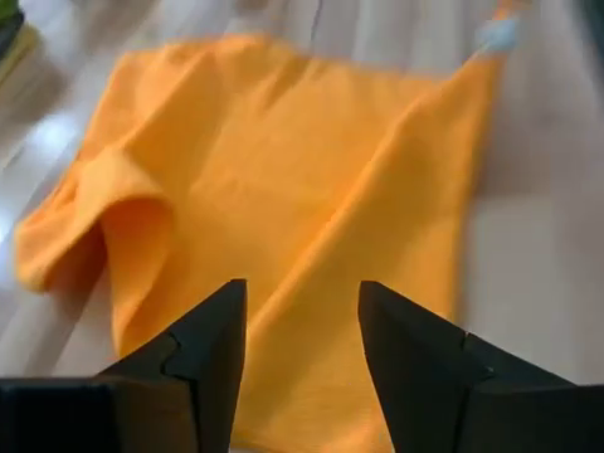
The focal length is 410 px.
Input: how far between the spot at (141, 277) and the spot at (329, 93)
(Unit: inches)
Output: ~8.5 inches
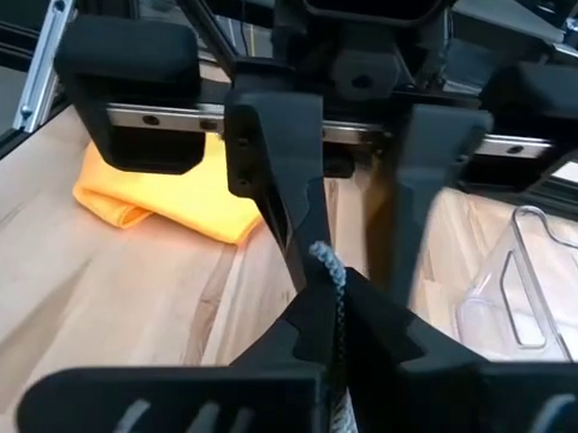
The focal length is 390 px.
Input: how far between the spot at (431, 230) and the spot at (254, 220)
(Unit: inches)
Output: ~7.7 inches
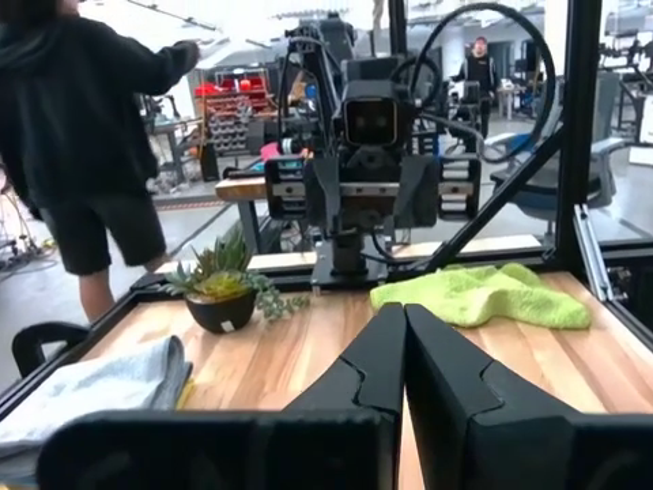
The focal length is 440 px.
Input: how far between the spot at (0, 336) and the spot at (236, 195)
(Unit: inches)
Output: ~77.0 inches
